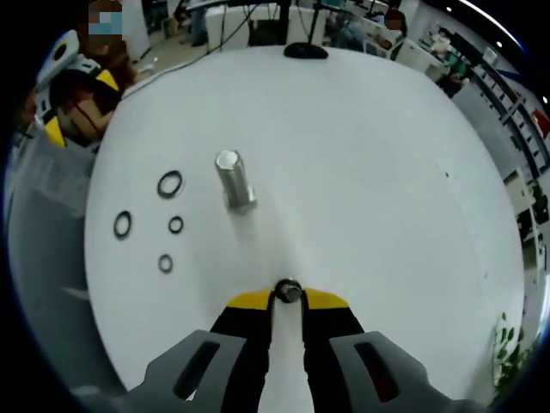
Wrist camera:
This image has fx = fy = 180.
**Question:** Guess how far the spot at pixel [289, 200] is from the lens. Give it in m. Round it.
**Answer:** 0.18 m.

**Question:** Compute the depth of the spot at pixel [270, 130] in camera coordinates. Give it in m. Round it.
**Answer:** 0.21 m.

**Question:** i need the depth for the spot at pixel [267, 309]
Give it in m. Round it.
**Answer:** 0.08 m.

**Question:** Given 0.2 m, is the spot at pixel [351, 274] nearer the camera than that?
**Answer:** Yes.

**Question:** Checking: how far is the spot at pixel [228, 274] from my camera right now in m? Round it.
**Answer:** 0.15 m.

